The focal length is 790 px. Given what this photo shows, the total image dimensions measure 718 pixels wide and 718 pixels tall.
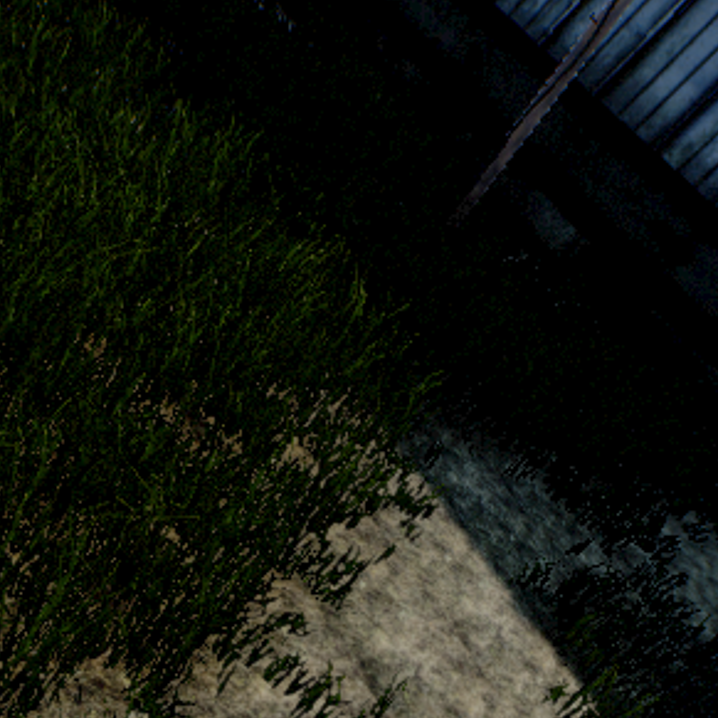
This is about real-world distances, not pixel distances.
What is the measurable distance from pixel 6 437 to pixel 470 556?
3.47m

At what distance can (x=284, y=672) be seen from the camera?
365cm

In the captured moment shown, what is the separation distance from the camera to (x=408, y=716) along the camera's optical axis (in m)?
3.92

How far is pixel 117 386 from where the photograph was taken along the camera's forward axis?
12.4 ft

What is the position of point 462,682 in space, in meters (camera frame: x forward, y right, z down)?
(4.42, 0.61, 1.92)

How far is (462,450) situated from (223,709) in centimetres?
393

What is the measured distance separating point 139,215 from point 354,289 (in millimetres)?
1851

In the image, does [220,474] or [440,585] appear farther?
[440,585]

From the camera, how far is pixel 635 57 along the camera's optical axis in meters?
14.7

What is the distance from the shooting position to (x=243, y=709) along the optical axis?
131 inches

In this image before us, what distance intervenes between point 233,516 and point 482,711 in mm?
1903

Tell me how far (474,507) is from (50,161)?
12.7 feet

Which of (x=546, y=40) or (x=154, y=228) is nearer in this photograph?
(x=154, y=228)

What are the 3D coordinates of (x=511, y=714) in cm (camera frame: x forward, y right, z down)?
(446, 92, 214)

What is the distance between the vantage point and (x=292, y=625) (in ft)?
12.5

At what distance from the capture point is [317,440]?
17.1 feet

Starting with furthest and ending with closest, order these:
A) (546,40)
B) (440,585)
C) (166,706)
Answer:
(546,40) → (440,585) → (166,706)

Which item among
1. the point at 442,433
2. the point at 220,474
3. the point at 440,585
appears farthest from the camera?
the point at 442,433

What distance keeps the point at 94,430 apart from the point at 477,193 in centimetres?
759

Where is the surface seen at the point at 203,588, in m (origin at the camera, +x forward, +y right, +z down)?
(3.22, -0.67, 0.99)

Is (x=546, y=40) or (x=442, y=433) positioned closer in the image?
(x=442, y=433)

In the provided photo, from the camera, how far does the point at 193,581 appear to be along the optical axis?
3492 mm

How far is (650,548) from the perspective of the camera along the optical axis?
7.47 m
